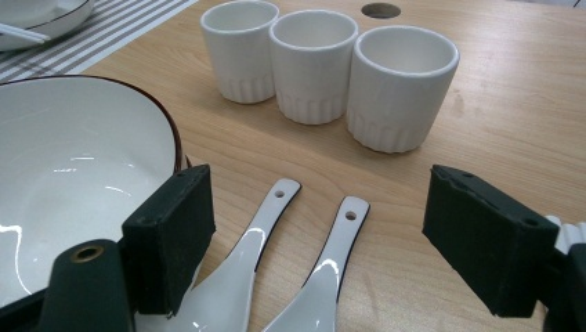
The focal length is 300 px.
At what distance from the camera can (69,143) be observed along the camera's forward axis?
15.1cm

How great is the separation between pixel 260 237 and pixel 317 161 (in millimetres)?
76

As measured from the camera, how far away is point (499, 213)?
0.066 m

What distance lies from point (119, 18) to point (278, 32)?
0.309 metres

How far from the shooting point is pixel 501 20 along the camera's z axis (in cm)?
35.1

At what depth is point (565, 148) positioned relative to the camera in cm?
21.7

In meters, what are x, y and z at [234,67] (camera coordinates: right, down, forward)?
(-0.045, -0.076, 0.234)

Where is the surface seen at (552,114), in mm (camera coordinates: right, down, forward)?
(210, -41, 241)

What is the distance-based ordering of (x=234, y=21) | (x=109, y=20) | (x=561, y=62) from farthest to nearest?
(x=109, y=20), (x=561, y=62), (x=234, y=21)

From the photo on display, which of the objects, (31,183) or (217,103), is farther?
(217,103)

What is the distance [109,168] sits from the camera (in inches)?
6.35

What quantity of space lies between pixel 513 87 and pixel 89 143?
0.328 meters

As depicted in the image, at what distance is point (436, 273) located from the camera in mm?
163

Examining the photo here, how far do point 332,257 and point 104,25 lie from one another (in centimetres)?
42.6

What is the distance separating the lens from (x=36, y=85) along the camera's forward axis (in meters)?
0.132

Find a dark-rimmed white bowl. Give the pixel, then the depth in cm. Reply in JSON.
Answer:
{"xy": [68, 166], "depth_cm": 15.6}

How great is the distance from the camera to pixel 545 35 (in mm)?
323

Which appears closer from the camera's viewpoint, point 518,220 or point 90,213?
point 518,220
